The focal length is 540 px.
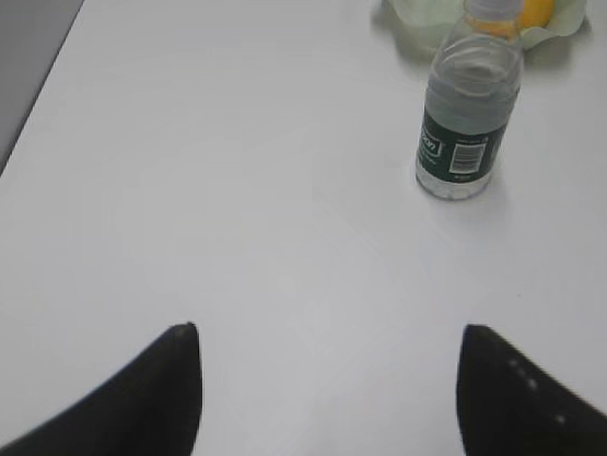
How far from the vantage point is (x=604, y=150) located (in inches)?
17.06

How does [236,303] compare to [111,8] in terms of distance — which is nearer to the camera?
[236,303]

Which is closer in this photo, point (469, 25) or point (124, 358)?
point (469, 25)

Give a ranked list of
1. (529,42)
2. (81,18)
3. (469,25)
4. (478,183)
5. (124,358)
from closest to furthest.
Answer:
1. (469,25)
2. (124,358)
3. (478,183)
4. (529,42)
5. (81,18)

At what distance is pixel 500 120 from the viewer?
349 millimetres

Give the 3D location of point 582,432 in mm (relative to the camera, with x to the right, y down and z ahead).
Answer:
(39, 29, 76)

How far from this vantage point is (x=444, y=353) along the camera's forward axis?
344mm

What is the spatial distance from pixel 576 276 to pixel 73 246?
0.364 metres

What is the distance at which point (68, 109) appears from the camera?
501mm

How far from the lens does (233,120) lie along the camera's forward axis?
480 millimetres

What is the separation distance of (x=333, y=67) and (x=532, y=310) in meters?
0.288

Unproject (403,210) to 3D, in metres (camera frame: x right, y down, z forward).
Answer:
(0.077, -0.013, 0.411)

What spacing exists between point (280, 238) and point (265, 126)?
122 millimetres

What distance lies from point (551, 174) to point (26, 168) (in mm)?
430

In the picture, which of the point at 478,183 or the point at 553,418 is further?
the point at 478,183

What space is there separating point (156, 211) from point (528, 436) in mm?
378

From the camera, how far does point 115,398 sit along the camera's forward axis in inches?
3.42

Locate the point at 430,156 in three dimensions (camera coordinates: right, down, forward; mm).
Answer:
(92, -52, 387)

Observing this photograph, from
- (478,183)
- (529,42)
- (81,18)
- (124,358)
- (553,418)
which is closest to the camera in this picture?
(553,418)

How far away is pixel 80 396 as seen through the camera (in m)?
0.343

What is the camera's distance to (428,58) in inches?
20.11

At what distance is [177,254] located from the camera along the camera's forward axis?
402mm

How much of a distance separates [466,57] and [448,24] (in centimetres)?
15.3
